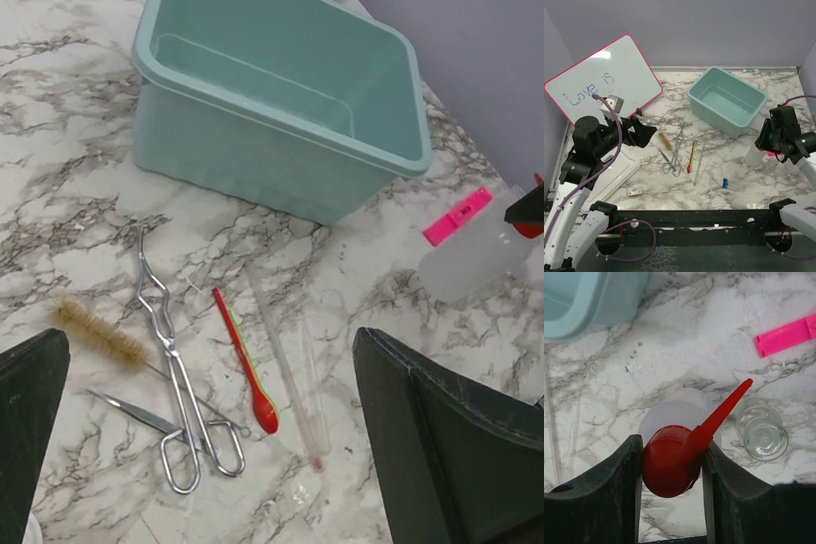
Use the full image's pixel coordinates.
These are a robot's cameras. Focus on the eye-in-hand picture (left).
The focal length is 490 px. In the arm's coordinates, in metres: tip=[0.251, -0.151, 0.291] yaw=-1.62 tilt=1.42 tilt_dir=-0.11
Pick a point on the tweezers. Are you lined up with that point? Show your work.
Tweezers: at (131, 411)
Spot straight below the gripper: (94, 476)
Offset right in the image ≈ 0.022 m
Offset up in the image ≈ 0.051 m
Image right, in the arm's axes = (cos(yaw), sin(yaw)) = (cos(-1.62), sin(-1.62)) = (-0.049, -0.999)
Image up, in the arm's axes = (-sin(yaw), cos(yaw)) = (0.999, -0.049)
Move = offset right × image right + offset up × image up = 0.022 × (-0.049, -0.999) + 0.051 × (0.999, -0.049) = (0.050, -0.024) m
New position = tip + move = (0.251, -0.151) + (0.050, -0.024) = (0.301, -0.175) m
Distance to move = √(0.050² + (-0.024)²) = 0.055 m
Lined up (within 0.02 m)? 0.055 ≥ 0.02, so no
